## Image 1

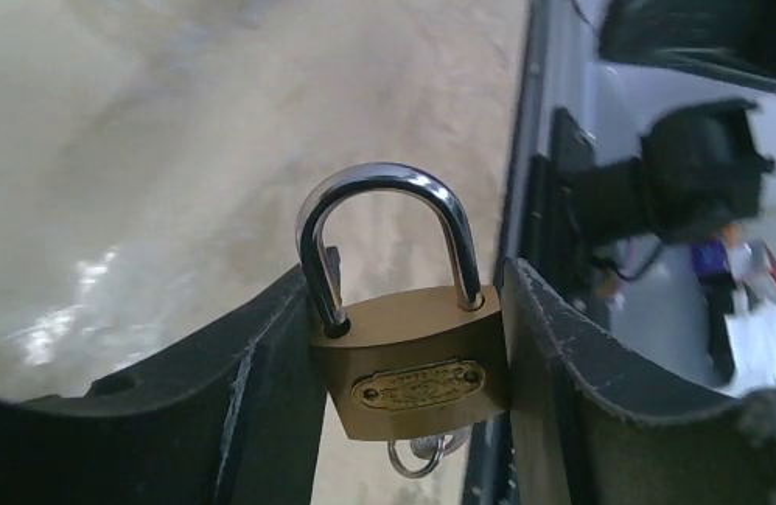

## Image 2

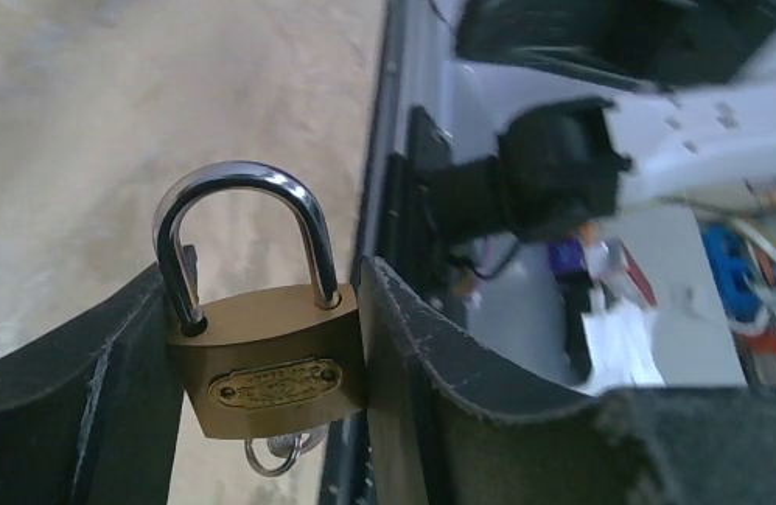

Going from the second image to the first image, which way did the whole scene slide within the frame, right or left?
right
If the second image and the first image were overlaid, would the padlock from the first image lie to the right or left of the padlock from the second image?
right
